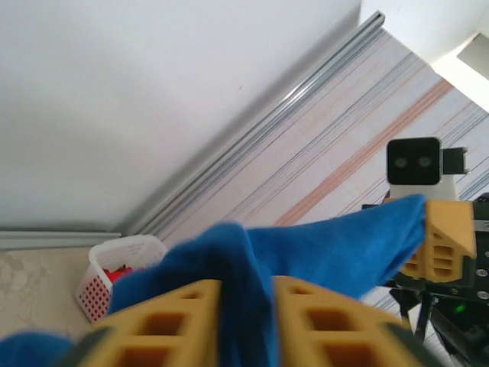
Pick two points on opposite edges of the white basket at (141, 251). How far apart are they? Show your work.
Physical size: about 20.4 cm
Opposite edges: (78, 301), (145, 235)
Apparent size = sqrt((145 - 78)^2 + (301 - 235)^2) = 94 px
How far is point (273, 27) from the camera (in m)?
0.678
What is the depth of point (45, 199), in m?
0.640
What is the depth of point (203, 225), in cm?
86.2
